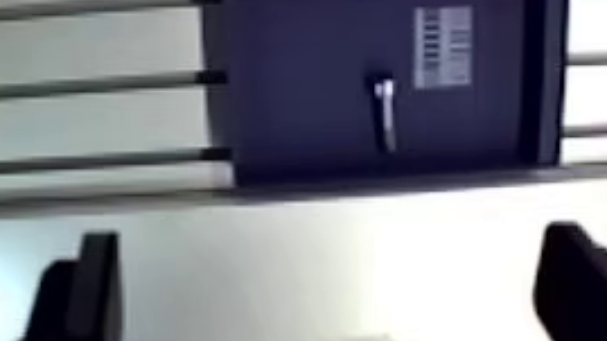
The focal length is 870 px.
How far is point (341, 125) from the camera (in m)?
0.532
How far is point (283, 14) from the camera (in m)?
0.509
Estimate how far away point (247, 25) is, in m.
0.511
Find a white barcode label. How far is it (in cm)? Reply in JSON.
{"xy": [441, 23], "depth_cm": 50.7}
